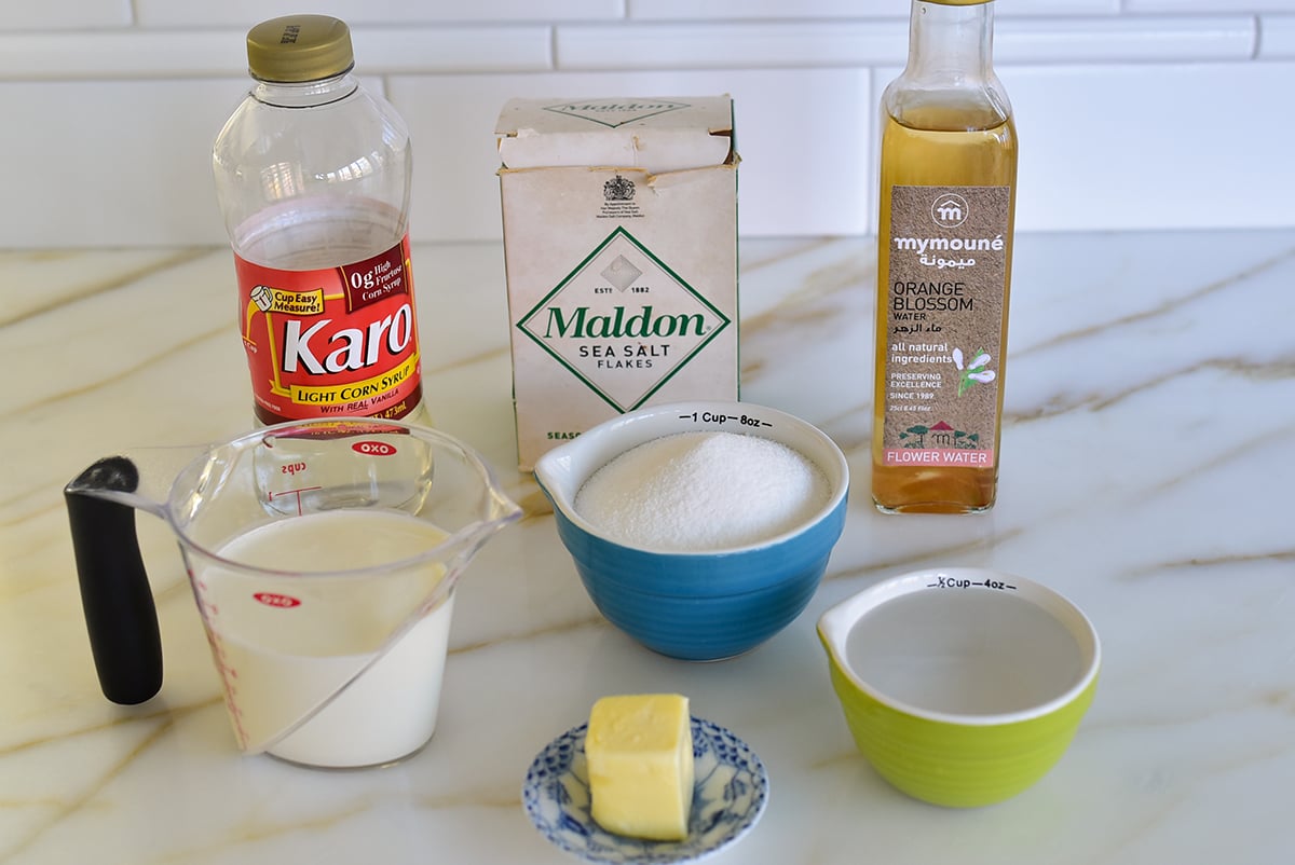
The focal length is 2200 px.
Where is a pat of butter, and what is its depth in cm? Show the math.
Pixel: (641, 766)
Edges: (635, 695), (646, 838)
Apparent span = sqrt((646 - 635)**2 + (838 - 695)**2) = 143 px
Real span ~ 4.6 cm
Distance = focal length * real span / apparent span = 2200 * 4.6 / 143 = 70.8 cm
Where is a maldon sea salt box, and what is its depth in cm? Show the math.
Pixel: (617, 259)
Edges: (602, 420), (630, 98)
Apparent span = sqrt((630 - 602)**2 + (420 - 98)**2) = 323 px
Real span ~ 13.0 cm
Distance = focal length * real span / apparent span = 2200 * 13.0 / 323 = 88.5 cm
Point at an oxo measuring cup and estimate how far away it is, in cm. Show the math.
Pixel: (297, 578)
Edges: (79, 566), (455, 581)
Apparent span = sqrt((455 - 79)**2 + (581 - 566)**2) = 376 px
Real span ~ 13.0 cm
Distance = focal length * real span / apparent span = 2200 * 13.0 / 376 = 76.1 cm
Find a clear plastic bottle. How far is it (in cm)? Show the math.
Pixel: (322, 230)
Edges: (294, 16), (341, 412)
Apparent span = sqrt((341 - 294)**2 + (412 - 16)**2) = 399 px
Real span ~ 16.0 cm
Distance = focal length * real span / apparent span = 2200 * 16.0 / 399 = 88.2 cm
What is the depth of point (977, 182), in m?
0.828
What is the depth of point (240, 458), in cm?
80.2
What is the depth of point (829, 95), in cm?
107.7
